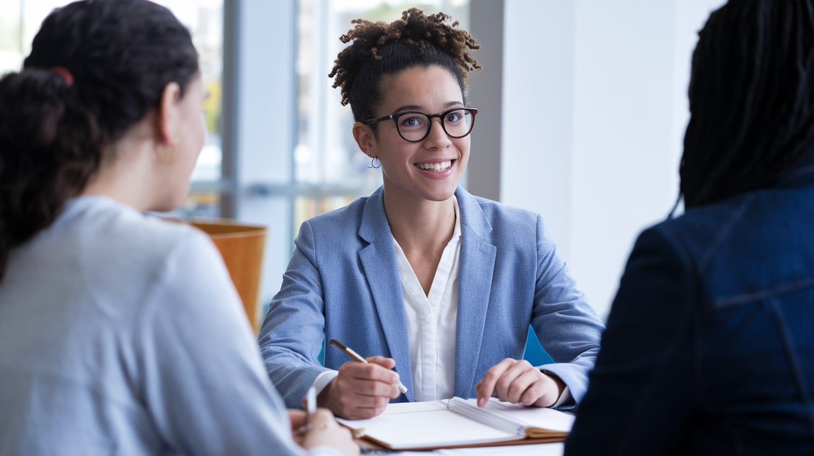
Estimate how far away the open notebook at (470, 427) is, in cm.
200.3
